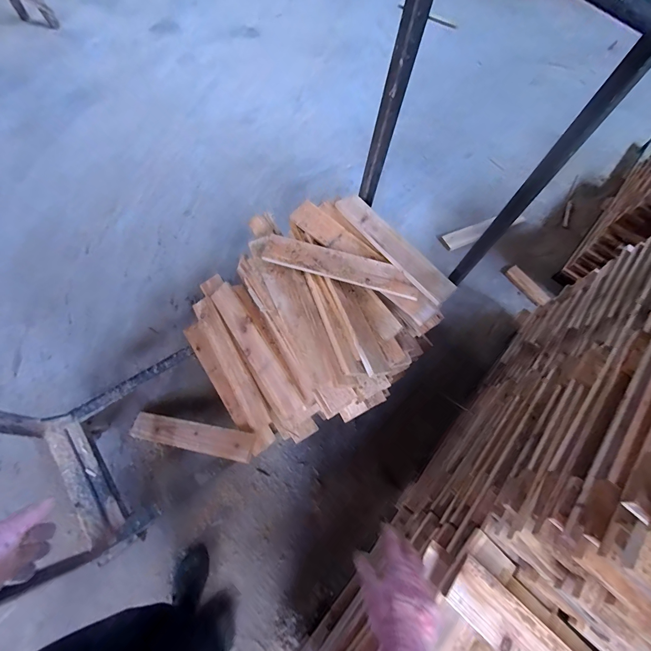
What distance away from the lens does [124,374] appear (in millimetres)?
1331

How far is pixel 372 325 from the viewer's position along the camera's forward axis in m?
0.986

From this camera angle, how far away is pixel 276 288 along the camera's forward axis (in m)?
1.002

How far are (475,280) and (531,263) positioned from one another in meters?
0.363

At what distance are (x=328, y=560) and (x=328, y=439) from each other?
0.371 m

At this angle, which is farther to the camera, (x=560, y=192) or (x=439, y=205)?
(x=560, y=192)

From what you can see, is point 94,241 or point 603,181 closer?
point 94,241

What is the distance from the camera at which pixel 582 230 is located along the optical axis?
1.860m

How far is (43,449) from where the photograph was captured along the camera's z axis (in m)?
1.178

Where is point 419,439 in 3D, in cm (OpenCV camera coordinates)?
(37.5, 45.4, 134.2)

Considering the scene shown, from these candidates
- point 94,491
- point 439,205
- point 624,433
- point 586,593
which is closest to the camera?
point 586,593

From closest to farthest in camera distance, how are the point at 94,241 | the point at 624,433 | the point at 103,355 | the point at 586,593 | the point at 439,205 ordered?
the point at 586,593
the point at 624,433
the point at 103,355
the point at 94,241
the point at 439,205

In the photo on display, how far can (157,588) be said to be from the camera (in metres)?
0.999

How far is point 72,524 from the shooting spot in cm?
106.6

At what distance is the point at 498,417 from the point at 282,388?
2.022 ft

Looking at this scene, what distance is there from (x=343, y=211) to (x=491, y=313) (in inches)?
34.14

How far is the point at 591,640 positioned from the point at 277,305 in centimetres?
91.9

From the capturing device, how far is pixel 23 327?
1350 mm

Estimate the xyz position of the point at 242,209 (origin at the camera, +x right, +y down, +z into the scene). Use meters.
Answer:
(-0.397, -0.552, 1.608)

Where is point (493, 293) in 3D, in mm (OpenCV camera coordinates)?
(795, -153, 1599)

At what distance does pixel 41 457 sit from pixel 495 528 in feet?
4.612

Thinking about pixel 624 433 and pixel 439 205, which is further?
pixel 439 205

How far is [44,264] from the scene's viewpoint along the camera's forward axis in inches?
58.16
